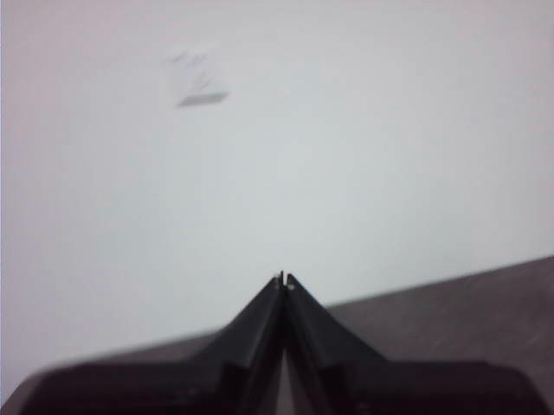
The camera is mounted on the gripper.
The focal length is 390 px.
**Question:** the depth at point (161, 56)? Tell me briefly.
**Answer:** Along the camera's viewing axis, point (161, 56) is 28 inches out.

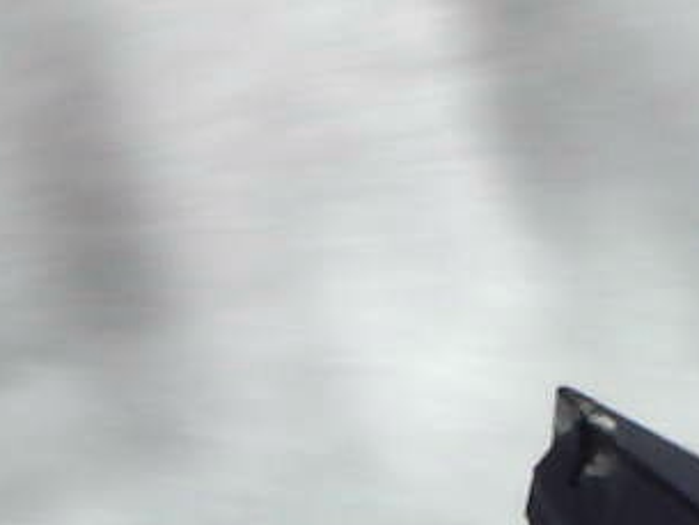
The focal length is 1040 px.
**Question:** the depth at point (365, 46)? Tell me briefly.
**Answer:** Along the camera's viewing axis, point (365, 46) is 12 inches out.

